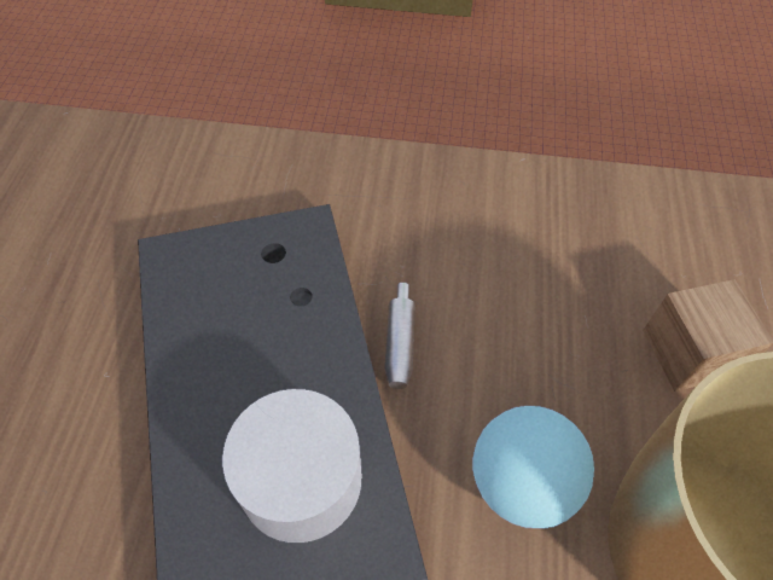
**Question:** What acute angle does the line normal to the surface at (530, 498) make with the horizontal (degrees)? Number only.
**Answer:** 40

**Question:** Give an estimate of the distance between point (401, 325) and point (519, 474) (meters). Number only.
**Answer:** 0.086

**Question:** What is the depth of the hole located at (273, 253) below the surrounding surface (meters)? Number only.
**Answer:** 0.012

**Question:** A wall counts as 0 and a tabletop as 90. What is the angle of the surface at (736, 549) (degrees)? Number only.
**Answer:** 90

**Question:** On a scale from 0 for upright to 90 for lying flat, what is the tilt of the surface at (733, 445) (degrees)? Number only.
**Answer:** 7

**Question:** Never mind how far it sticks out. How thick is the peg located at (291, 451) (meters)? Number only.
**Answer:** 0.045

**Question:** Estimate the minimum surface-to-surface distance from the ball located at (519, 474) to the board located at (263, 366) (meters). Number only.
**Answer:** 0.026

